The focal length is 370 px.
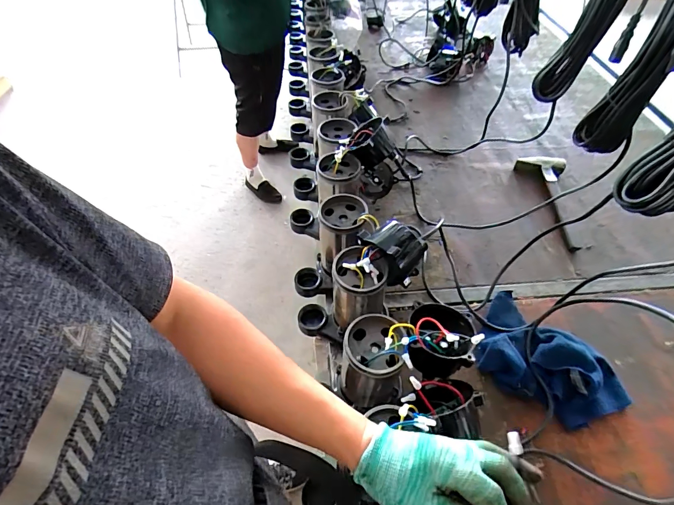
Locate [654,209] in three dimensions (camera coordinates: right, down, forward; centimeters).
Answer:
(39.9, -5.4, 46.7)

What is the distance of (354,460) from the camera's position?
0.362 metres

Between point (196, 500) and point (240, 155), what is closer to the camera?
point (196, 500)

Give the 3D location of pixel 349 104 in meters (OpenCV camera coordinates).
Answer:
(0.032, -0.380, 0.955)

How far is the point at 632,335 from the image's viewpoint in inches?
29.14

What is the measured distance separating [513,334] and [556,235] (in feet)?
0.988

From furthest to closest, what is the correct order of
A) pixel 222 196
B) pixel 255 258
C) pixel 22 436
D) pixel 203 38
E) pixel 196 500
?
pixel 203 38 → pixel 222 196 → pixel 255 258 → pixel 196 500 → pixel 22 436

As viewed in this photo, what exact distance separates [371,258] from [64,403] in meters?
0.450

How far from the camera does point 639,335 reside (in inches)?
28.93

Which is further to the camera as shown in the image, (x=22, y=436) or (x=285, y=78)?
(x=285, y=78)

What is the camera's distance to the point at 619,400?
24.72 inches

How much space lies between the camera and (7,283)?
20.8 centimetres

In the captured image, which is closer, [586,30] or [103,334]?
[103,334]

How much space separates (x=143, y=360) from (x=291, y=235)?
5.123 feet

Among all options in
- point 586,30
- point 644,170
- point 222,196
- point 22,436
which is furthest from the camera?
point 222,196

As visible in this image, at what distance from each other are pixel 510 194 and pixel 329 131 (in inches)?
19.94

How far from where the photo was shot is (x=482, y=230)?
2.896ft

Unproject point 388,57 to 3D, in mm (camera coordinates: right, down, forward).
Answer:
(210, -790, 1506)

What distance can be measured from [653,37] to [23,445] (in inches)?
28.37

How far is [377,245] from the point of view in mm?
584

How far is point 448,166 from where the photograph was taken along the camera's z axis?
105.2 centimetres

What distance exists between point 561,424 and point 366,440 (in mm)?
437

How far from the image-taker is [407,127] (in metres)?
1.167
